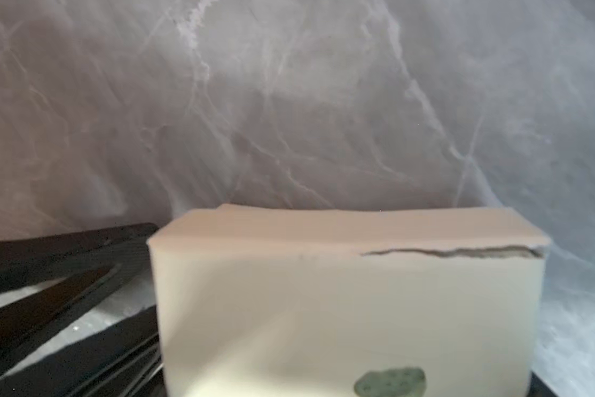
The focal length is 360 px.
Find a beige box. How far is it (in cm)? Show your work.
Position in the image: (349, 328)
Edge pixels: (163, 356), (531, 356)
Apparent size = 531 - 163 = 368 px
True size: about 8.3 cm
Distance from the camera = focal length * true size / apparent size = 360 * 8.3 / 368 = 8.1 cm
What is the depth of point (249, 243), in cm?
8.0
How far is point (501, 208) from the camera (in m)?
0.109
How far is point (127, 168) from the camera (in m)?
0.121
